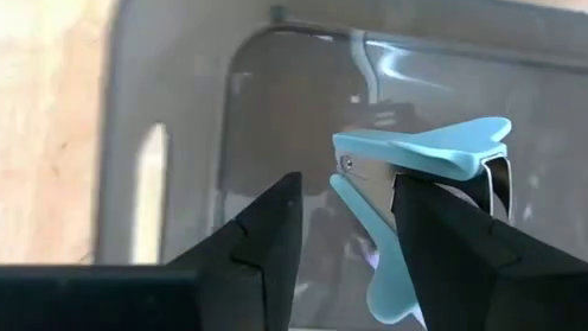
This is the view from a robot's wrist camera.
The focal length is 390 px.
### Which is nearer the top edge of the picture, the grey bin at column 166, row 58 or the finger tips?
the grey bin at column 166, row 58

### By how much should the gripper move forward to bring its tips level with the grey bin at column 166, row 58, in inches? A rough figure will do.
2 in

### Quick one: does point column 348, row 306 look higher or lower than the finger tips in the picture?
lower

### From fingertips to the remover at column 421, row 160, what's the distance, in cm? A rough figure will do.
2 cm

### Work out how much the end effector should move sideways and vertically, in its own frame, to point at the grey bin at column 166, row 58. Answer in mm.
64 mm to the left, 27 mm up

